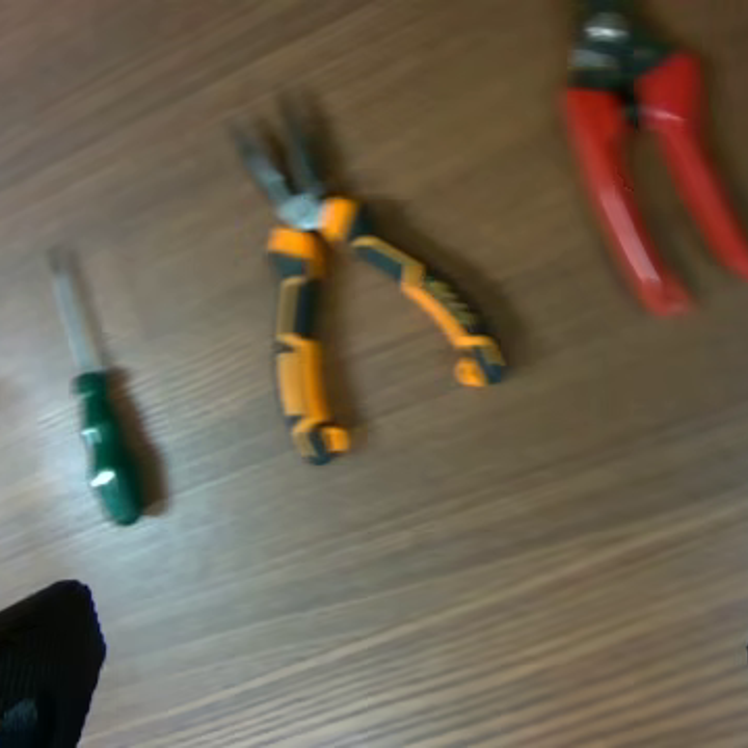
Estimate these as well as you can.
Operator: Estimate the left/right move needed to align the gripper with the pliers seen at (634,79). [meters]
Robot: Something like 0.079 m right.
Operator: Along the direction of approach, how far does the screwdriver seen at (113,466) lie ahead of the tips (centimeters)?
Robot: Roughly 19.0 cm ahead of the tips.
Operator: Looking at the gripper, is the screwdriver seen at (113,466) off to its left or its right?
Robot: Pretty sure it's left.
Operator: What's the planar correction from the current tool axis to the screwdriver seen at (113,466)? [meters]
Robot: You'd move 0.146 m left and 0.097 m down.
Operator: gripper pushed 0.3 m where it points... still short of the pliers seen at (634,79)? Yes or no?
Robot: no
